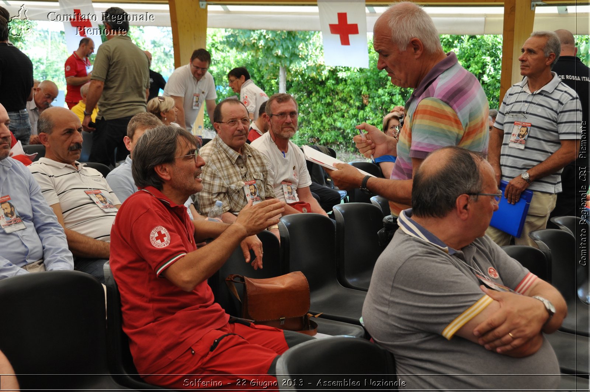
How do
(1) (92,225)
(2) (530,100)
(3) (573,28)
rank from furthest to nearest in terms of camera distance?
(3) (573,28) → (2) (530,100) → (1) (92,225)

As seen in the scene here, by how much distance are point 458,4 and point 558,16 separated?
1653 millimetres

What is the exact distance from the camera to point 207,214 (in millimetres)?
3273

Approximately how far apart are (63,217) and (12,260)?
0.53 metres

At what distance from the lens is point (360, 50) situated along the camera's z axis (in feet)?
21.0

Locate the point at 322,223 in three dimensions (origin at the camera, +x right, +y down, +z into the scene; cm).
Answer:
(16, 16, 286)

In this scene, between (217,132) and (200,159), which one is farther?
(217,132)

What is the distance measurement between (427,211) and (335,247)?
154 centimetres

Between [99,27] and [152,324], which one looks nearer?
[152,324]

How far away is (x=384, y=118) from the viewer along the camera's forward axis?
5.01m

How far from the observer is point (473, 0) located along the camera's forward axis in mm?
7234

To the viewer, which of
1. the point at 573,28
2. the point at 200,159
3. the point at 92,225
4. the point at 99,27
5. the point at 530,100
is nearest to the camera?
the point at 200,159

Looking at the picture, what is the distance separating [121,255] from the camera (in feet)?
5.84

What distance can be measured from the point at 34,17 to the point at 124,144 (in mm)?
5154

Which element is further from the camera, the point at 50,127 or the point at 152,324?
the point at 50,127

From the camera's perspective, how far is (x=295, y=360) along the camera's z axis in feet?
4.05

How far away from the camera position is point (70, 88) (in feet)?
22.1

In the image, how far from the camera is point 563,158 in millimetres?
3244

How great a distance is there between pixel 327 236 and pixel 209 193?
2.87 ft

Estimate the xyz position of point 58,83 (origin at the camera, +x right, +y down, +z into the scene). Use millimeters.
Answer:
(-5798, -2770, 12148)

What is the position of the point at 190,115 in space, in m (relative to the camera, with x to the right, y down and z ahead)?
(-1.35, -1.04, 6.40)

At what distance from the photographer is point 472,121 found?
191 centimetres

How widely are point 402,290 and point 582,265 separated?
2125 millimetres
